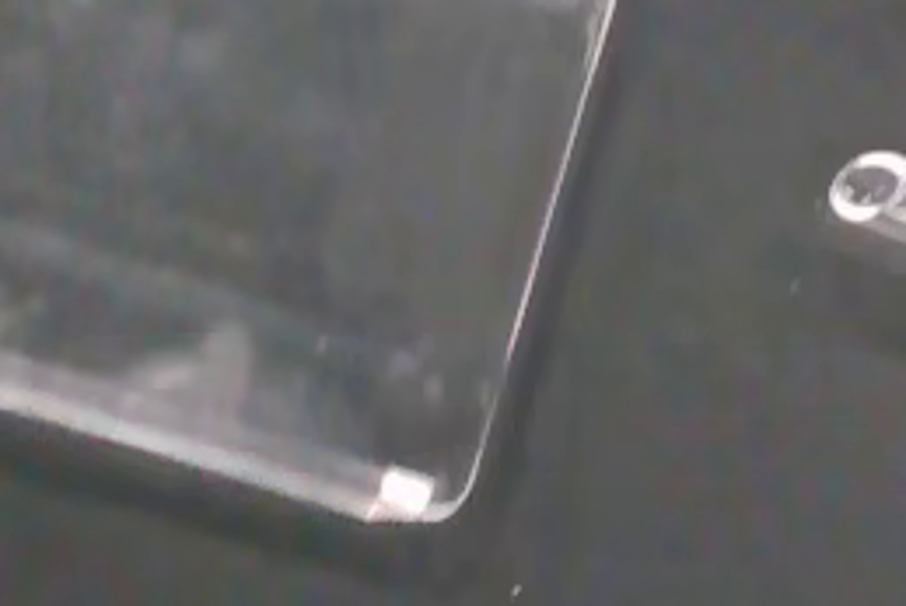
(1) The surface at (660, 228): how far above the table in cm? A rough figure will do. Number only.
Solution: 0
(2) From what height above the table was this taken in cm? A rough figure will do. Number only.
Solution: 30
